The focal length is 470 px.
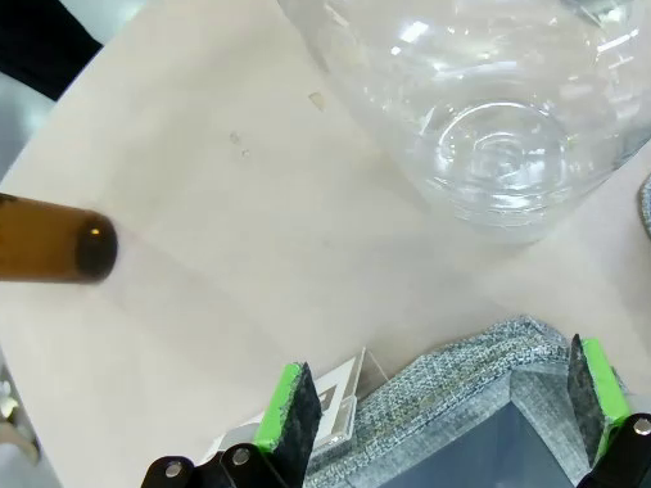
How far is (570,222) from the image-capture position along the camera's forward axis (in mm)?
217

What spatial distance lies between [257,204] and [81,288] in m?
0.168

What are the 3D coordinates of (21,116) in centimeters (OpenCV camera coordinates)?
(-114.4, -46.9, 143.3)

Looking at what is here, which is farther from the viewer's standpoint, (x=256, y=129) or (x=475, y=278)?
(x=256, y=129)

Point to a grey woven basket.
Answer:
(448, 397)

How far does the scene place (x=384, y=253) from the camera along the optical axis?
0.822ft

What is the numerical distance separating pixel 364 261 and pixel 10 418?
60.69 inches

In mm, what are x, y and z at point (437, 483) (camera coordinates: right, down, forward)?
(58, 129, 222)

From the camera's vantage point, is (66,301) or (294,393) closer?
(294,393)

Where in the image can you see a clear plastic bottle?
(506, 52)

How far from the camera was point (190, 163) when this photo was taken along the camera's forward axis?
30.1 centimetres

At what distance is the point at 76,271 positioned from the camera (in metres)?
0.290

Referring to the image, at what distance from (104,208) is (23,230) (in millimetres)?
89

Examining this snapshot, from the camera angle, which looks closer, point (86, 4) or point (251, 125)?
point (251, 125)

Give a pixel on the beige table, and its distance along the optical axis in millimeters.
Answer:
[238,207], 284 millimeters

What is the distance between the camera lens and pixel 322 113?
0.270 meters

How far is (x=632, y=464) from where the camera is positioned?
0.228 feet

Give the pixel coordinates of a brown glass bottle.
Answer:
[31,245]

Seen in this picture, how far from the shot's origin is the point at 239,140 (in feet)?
0.948

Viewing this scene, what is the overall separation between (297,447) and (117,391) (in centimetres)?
25.3

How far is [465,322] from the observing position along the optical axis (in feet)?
0.763
